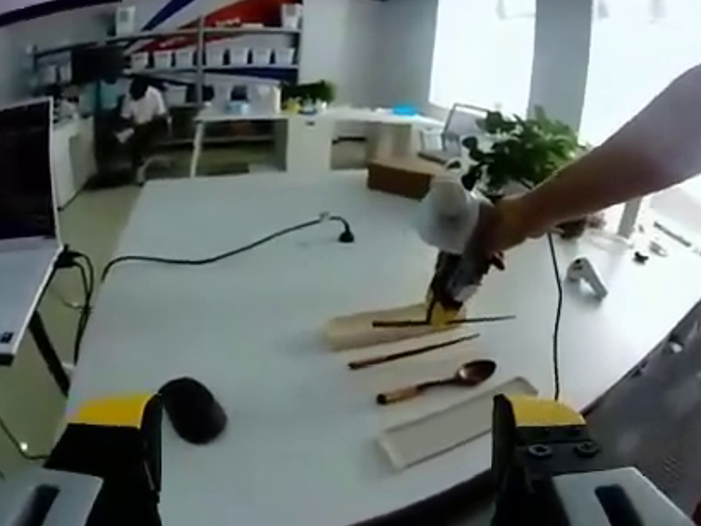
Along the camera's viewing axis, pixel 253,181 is 4.0 ft out.
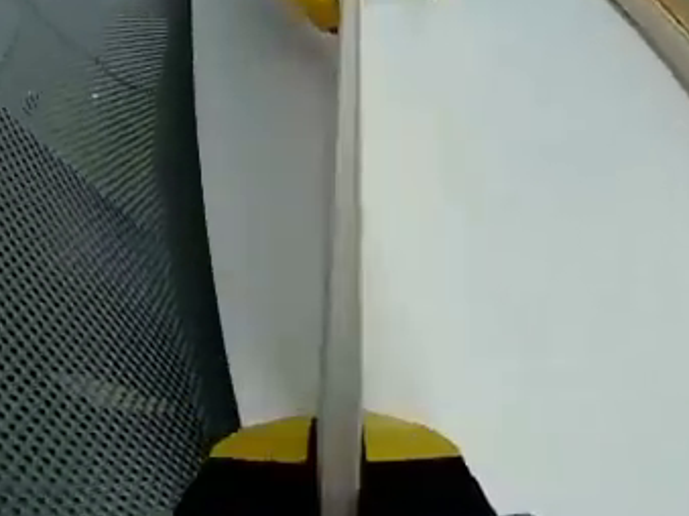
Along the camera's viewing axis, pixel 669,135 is 0.5 ft out.
